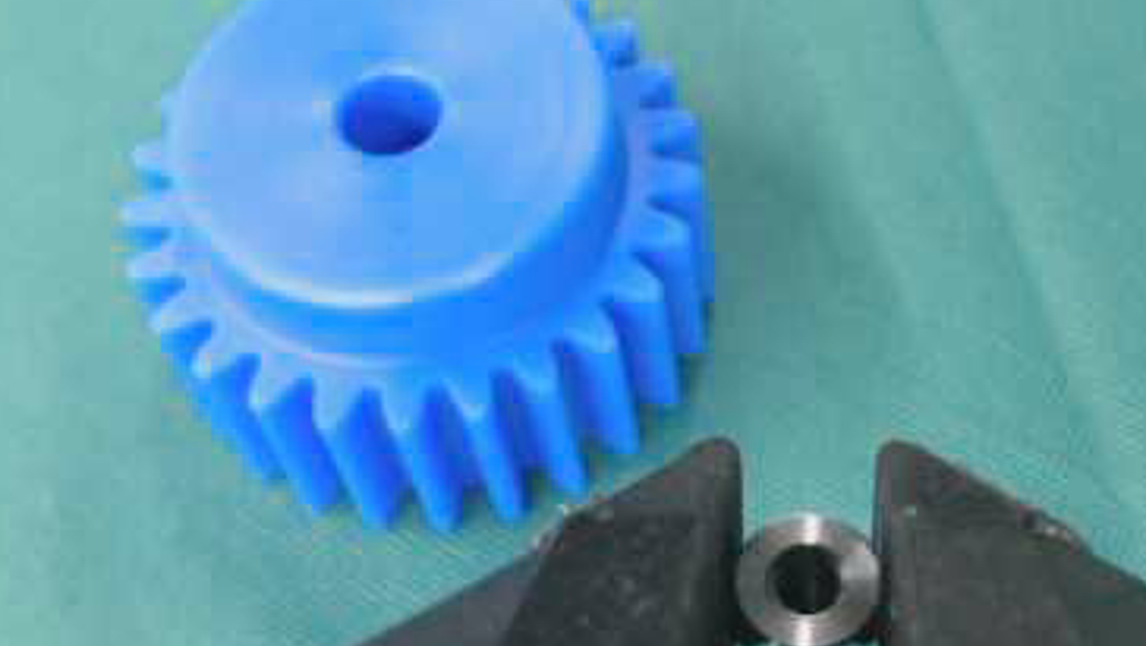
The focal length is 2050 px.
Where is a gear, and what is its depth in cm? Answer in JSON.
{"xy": [420, 222], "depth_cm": 25.6}
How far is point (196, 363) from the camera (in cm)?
26.3
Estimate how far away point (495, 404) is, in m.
0.263
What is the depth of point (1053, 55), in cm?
32.4
